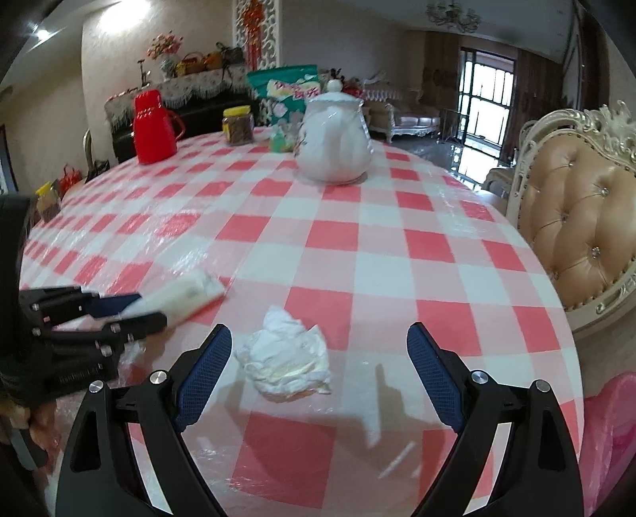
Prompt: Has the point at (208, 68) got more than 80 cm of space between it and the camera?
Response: Yes

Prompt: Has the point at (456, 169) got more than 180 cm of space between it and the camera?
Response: Yes

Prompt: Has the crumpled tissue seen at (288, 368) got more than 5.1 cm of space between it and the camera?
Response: Yes

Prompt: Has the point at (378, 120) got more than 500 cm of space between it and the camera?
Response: No

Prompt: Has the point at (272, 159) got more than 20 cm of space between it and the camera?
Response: Yes

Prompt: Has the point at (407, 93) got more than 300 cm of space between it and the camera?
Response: Yes

